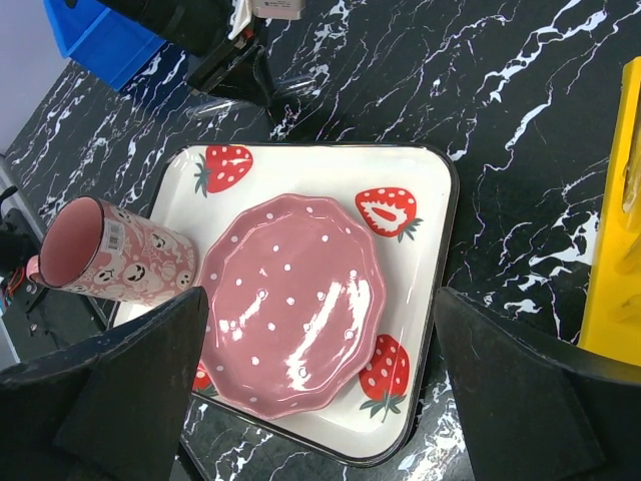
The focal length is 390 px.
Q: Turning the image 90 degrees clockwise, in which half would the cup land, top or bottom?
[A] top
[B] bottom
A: A
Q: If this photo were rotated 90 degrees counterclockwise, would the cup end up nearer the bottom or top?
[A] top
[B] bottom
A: B
